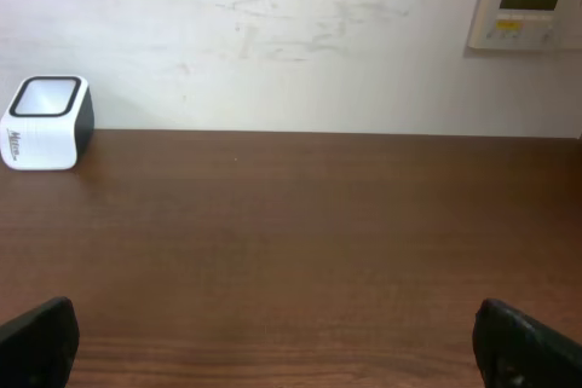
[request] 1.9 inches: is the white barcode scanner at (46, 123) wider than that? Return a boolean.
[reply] true
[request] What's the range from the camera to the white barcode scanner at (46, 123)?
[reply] 47.3 centimeters
